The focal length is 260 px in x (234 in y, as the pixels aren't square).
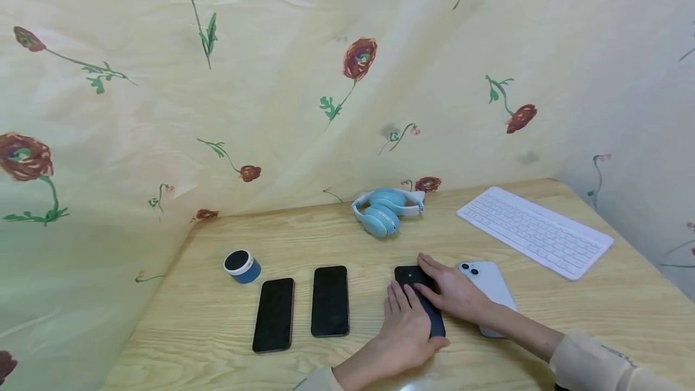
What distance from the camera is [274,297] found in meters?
0.528

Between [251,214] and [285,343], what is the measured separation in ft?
1.372

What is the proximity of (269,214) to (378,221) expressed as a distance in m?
0.355

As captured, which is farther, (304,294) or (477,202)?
(477,202)

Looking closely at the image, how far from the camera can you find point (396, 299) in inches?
18.29

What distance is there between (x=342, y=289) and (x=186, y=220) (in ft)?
1.569

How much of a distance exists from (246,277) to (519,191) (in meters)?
0.681

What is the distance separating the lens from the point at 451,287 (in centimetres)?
42.0

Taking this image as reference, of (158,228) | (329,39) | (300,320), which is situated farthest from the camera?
(158,228)

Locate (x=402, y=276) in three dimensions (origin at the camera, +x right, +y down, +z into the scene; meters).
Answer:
(0.126, 0.179, 0.514)

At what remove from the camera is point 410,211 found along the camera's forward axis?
23.23 inches

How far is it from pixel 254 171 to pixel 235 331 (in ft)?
1.229

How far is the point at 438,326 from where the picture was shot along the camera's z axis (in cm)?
42.8

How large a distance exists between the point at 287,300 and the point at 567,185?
28.31 inches

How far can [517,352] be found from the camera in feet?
1.290

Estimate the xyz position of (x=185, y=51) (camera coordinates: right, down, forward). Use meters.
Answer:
(-0.249, -0.259, 0.417)

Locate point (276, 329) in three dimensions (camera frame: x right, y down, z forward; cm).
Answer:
(-11.6, 27.6, 48.0)

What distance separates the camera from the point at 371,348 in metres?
0.354

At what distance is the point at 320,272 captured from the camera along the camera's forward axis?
54.9 cm

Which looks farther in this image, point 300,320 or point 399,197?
point 399,197

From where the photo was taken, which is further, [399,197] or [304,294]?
[399,197]

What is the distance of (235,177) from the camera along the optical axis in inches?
25.38

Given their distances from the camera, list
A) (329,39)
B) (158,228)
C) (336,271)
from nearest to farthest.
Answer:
(329,39), (336,271), (158,228)
